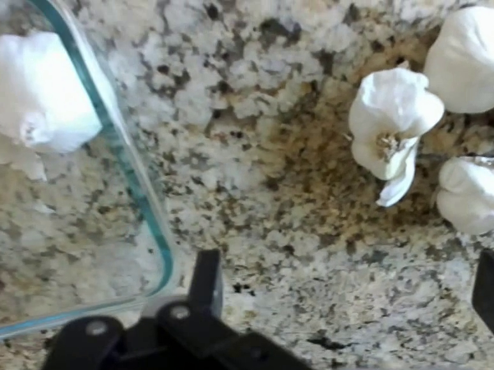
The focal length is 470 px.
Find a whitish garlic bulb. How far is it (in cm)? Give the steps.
Position in the image: (491, 192)
Edge pixels: (490, 158), (490, 230)
Size in pixels = 230 − 158 = 72 px
Real size ≈ 3.8 cm
Distance = focal length × real size ÷ size in pixels = 470 × 3.8 ÷ 72 = 24.8 cm
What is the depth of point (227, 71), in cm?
25.3
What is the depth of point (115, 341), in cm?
10.2
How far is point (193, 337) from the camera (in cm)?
10.4
